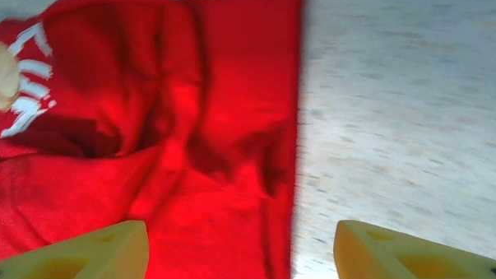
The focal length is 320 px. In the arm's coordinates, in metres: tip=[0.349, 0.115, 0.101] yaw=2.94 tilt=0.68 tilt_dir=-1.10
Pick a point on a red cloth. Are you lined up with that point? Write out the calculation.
Red cloth: at (219, 164)
Going straight down, the gripper lands at: (315, 189)
Offset right in the picture: about -0.049 m
Offset up in the picture: about 0.014 m
Picture right, in the arm's axes = (cos(yaw), sin(yaw)) = (cos(2.94), sin(2.94)) = (-0.980, 0.200)
Picture up, in the arm's axes = (-sin(yaw), cos(yaw)) = (-0.200, -0.980)
Move = offset right * picture right + offset up * picture up = -0.049 * (-0.980, 0.200) + 0.014 * (-0.200, -0.980) = (0.045, -0.024) m
Goal = tip + move = (0.349, 0.115) + (0.045, -0.024) = (0.394, 0.091) m
Length of the move = sqrt(0.045^2 + (-0.024)^2) = 0.051 m
Lined up (within 0.02 m)? 0.051 >= 0.02, so no
